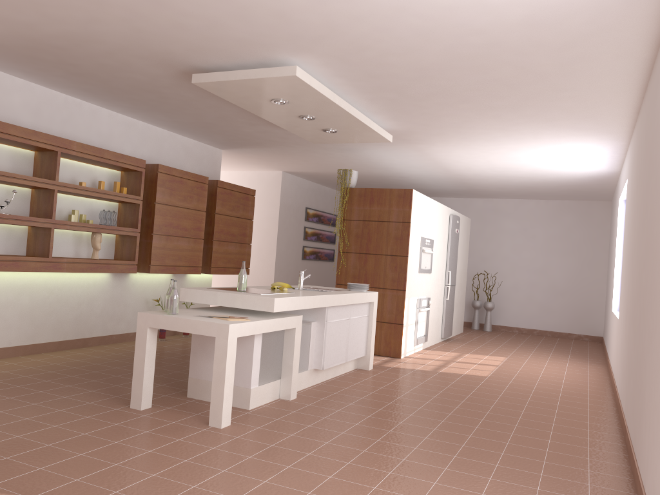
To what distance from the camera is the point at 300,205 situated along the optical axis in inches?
397

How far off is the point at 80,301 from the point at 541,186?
22.5 feet

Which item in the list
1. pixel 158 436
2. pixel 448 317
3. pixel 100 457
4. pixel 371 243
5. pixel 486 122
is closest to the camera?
pixel 100 457

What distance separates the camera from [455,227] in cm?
868

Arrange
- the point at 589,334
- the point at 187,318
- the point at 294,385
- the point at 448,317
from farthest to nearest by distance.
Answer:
the point at 589,334 → the point at 448,317 → the point at 294,385 → the point at 187,318

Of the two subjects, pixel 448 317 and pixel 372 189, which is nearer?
pixel 372 189

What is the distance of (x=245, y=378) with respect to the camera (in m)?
4.03

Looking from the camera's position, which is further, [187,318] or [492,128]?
[492,128]

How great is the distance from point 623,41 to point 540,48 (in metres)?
0.46

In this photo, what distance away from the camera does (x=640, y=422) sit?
122 inches

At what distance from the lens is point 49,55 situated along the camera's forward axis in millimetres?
4395

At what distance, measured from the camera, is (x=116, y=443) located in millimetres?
3141

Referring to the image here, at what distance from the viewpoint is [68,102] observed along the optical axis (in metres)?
5.56

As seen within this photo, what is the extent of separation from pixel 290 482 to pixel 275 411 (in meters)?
1.26

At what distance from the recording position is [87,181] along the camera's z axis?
5.74 m

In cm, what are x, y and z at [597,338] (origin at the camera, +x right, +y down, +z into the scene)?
(471, 161, 1009)

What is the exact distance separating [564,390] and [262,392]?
3.11 metres

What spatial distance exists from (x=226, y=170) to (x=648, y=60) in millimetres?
7292

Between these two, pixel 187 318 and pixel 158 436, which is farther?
pixel 187 318

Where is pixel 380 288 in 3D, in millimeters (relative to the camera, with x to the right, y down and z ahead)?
(607, 491, 6854)

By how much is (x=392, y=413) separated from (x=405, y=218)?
3.02 m

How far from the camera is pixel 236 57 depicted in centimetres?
412

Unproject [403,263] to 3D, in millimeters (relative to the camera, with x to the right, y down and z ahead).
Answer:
(869, 186, 6731)
